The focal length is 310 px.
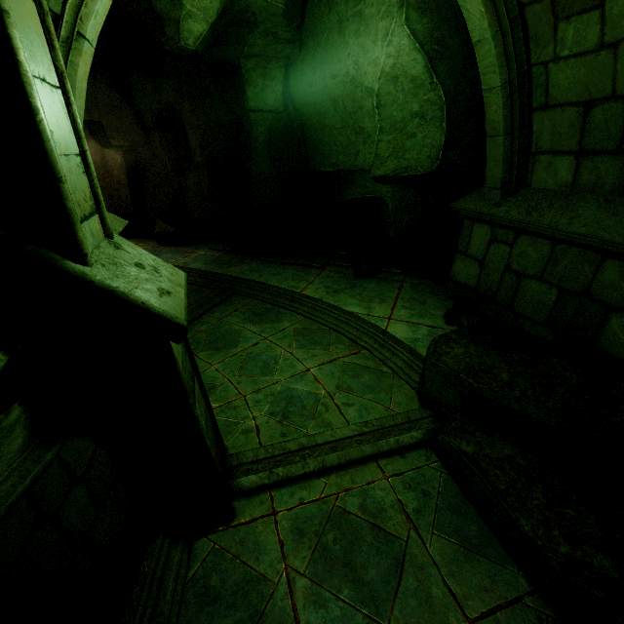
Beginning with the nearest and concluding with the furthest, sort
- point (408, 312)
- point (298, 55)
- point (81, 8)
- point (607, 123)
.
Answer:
point (81, 8)
point (607, 123)
point (408, 312)
point (298, 55)

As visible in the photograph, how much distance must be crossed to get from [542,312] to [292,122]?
7.44 metres

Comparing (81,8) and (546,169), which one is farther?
(546,169)

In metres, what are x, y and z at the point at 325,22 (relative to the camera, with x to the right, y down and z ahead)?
(0.23, -5.11, 5.52)

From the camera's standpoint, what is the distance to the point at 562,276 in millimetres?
4527

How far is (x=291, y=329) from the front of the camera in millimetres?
6043

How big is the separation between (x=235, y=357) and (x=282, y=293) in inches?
86.3

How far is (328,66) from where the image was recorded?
5957mm

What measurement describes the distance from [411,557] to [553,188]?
206 inches

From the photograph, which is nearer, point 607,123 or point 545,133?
point 607,123

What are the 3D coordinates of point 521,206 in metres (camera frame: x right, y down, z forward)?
(3.30, -1.67, 4.92)

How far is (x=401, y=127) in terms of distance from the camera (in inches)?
216

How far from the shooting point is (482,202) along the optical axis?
5.54 m

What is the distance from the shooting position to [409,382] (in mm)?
4598

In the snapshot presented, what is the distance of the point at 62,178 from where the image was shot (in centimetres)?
151

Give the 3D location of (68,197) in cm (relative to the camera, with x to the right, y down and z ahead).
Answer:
(-120, -57, 154)

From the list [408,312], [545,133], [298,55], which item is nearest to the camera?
[545,133]

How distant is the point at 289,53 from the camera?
6430 millimetres

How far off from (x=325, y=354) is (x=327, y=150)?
4.79 m

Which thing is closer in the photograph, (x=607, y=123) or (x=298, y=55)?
(x=607, y=123)

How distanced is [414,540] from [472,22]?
20.2ft

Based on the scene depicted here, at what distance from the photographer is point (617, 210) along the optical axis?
3893 millimetres

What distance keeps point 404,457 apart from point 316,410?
1210 mm
